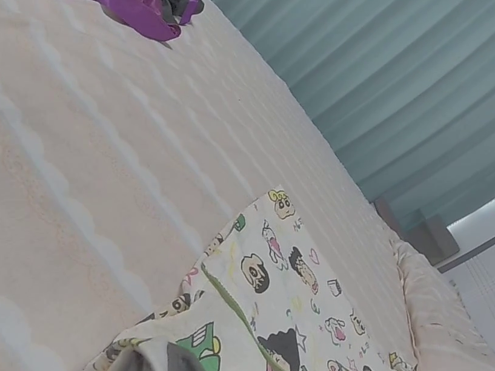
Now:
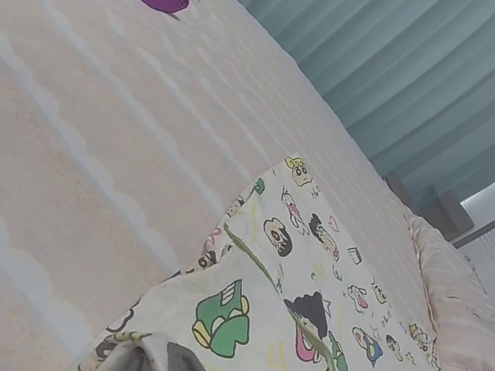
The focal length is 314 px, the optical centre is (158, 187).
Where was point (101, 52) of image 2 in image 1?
[89, 88]
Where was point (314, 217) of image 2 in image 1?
[294, 250]
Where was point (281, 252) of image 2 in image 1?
[258, 288]
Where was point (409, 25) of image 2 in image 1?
[401, 51]
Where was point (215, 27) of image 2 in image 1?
[207, 54]
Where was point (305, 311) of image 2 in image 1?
[278, 348]
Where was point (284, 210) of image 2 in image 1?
[264, 246]
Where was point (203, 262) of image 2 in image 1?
[177, 305]
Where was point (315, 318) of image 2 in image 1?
[288, 354]
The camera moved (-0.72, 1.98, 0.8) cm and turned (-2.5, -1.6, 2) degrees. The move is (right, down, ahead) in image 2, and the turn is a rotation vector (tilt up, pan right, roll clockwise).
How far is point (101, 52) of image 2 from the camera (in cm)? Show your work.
Same point in image 1: (89, 88)
Lens distortion: too large to triangulate
Depth by eye ≈ 25.9 cm
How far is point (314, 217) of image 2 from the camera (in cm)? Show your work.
Same point in image 1: (294, 250)
Lens distortion: too large to triangulate
Depth by eye ≈ 35.3 cm
